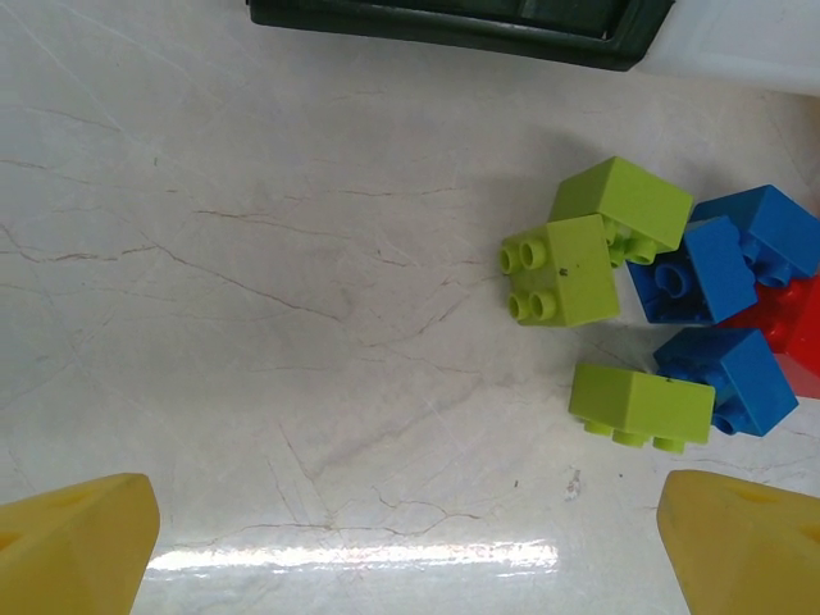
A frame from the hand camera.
### From the camera's view, does putting your hand on the right side of the blue lego near (778, 231) and pushing move the blue lego near (778, 231) toward the lime green plastic brick near (556, 263)?
yes

### To make more packing room between the gripper and the blue lego near (778, 231), which direction should the blue lego near (778, 231) be pushed, as seen from the camera, right or left?
right

### If arms enter from the left and right edges of the photo and the nearer arm always does the grasp, should the left arm take the lime green lego near (645, 210)?
no

